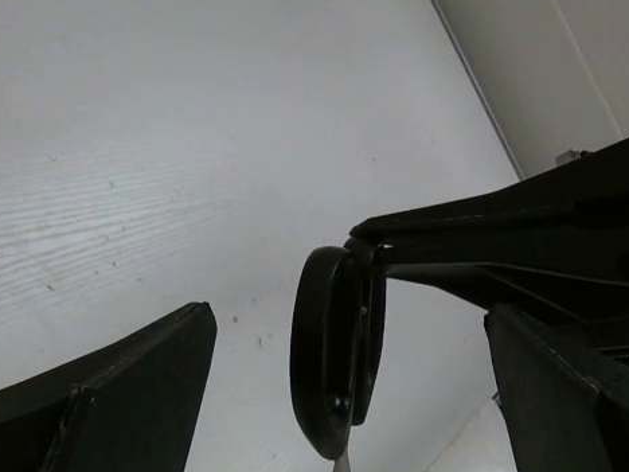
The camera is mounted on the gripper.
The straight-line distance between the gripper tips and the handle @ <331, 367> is 21mm.
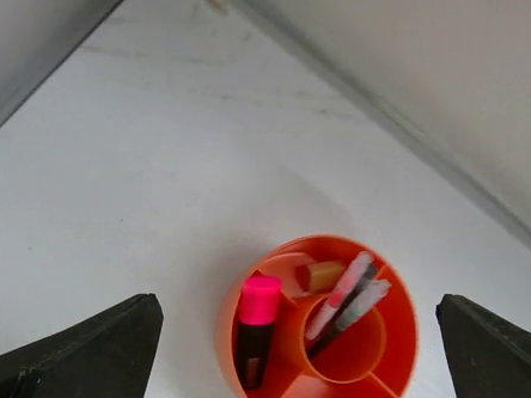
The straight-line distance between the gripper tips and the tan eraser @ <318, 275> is 241mm.
